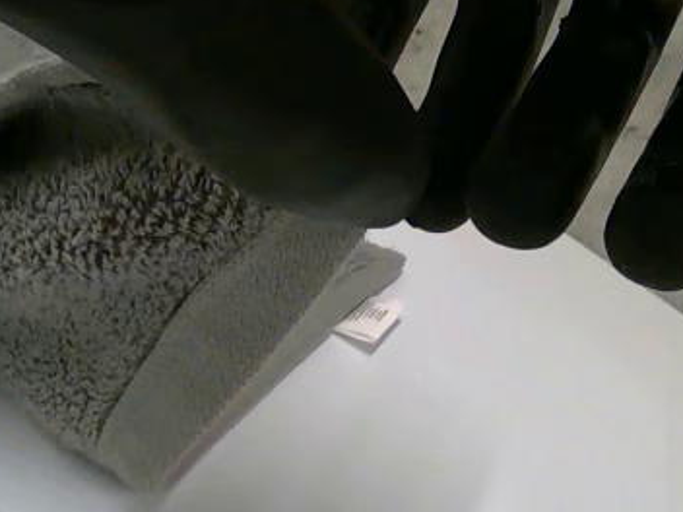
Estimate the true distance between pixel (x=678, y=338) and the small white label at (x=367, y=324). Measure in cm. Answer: 34.2 centimetres
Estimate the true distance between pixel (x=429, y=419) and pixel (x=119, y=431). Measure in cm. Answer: 15.3 centimetres
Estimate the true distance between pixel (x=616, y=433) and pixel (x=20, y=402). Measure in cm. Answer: 30.6 centimetres
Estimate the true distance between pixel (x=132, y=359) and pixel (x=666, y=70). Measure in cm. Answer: 53.8 centimetres
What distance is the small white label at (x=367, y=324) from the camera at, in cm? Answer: 37.8 centimetres
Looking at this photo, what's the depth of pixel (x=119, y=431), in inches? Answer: 9.0 inches
